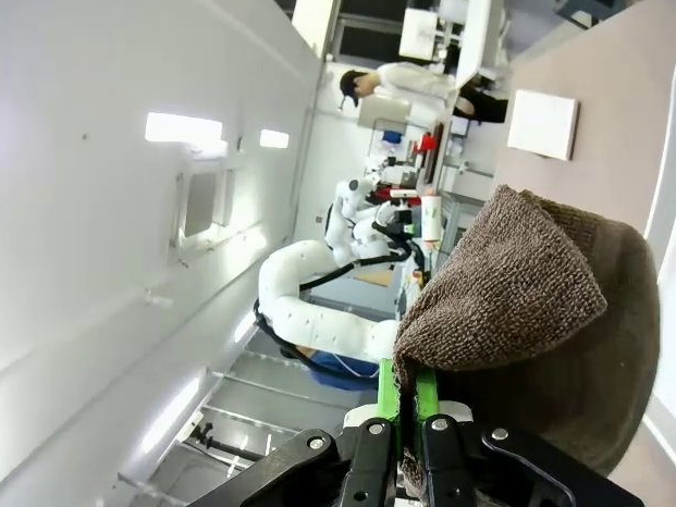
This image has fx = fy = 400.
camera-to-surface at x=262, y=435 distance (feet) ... 11
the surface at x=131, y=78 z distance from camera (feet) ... 6
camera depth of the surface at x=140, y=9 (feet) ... 6
